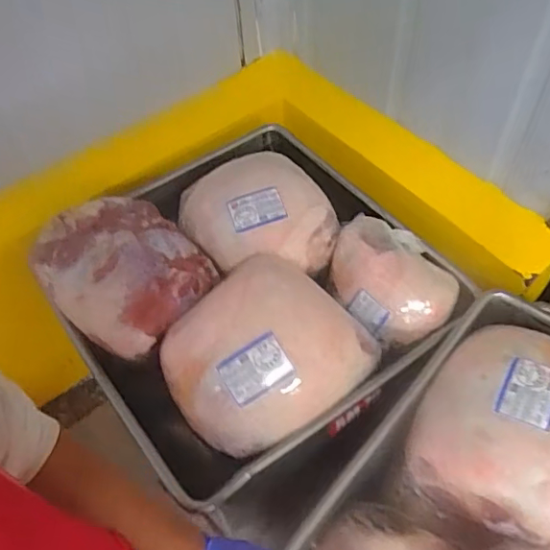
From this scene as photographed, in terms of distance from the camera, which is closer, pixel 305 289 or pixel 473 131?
pixel 305 289

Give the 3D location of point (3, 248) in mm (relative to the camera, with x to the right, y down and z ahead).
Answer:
(-548, -54, 1105)

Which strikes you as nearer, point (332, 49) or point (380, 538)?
point (380, 538)

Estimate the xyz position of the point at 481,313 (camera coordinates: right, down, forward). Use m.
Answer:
(0.366, 0.068, 0.950)

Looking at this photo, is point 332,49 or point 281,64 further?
point 332,49

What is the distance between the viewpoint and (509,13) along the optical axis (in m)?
1.220

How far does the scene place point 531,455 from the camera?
70.2 cm

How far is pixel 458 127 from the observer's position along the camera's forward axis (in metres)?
1.669

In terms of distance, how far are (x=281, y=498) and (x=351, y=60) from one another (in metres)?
1.270

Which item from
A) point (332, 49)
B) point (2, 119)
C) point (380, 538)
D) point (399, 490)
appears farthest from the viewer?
point (332, 49)

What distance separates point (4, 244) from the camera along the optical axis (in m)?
1.104

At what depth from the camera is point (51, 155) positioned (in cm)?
114.3

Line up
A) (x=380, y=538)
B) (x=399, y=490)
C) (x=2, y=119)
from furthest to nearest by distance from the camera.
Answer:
(x=2, y=119) → (x=399, y=490) → (x=380, y=538)

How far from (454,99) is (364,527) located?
1238 mm

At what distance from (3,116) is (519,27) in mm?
1163

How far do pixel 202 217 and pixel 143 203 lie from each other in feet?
0.381

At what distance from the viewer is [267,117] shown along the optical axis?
1325 mm

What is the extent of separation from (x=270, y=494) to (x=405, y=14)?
122.2 cm

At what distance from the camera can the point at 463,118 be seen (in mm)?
1627

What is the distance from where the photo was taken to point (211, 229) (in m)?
1.034

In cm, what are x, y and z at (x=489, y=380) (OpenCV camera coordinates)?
(30.6, 15.1, 76.5)

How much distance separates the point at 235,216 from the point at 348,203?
0.825ft

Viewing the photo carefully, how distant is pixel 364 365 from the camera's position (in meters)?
0.886
